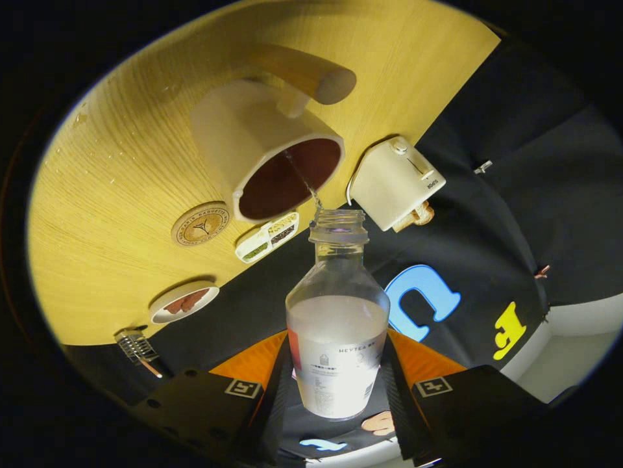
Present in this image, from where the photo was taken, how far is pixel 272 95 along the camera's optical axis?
0.089 meters

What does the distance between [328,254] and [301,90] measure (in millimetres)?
90

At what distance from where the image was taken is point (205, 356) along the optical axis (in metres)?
0.612

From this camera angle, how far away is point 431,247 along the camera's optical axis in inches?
29.39

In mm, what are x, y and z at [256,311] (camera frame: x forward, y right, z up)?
(670, -198, -297)

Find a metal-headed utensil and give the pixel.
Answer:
[136,347]

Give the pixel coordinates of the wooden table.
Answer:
(114, 214)

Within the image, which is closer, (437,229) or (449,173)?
(437,229)

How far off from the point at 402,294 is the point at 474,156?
924mm

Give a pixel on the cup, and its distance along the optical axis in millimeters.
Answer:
[267, 153], 75 millimeters

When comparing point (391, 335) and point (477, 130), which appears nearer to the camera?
point (391, 335)

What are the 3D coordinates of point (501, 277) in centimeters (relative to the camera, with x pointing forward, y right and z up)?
(69.6, 90.5, -23.2)

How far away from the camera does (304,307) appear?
10.2 cm

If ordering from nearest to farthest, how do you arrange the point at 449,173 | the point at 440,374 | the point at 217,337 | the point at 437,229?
the point at 440,374 → the point at 217,337 → the point at 437,229 → the point at 449,173

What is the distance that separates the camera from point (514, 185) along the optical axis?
67.3 cm

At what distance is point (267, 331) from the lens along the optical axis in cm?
64.9

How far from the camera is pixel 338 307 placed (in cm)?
9.7

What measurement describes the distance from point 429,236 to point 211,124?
855 millimetres

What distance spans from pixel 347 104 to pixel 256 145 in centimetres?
22.5

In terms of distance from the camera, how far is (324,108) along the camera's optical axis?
21.4 cm

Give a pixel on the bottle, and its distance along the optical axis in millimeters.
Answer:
[337,331], 91 millimeters
